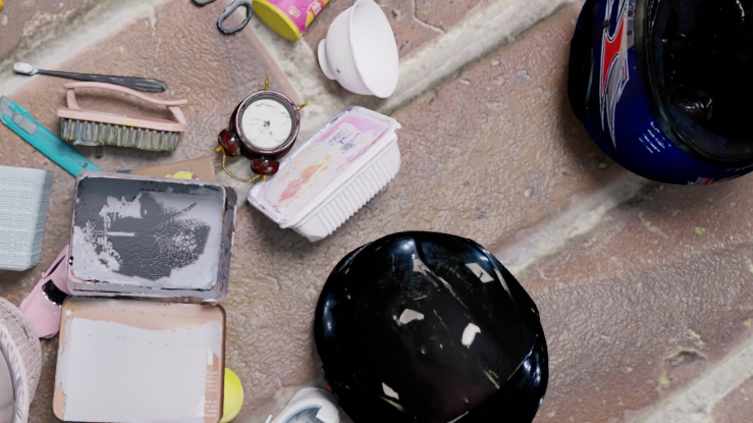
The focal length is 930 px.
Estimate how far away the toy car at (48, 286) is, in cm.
105.5
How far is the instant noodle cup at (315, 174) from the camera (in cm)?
105.8
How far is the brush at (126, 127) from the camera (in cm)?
107.0
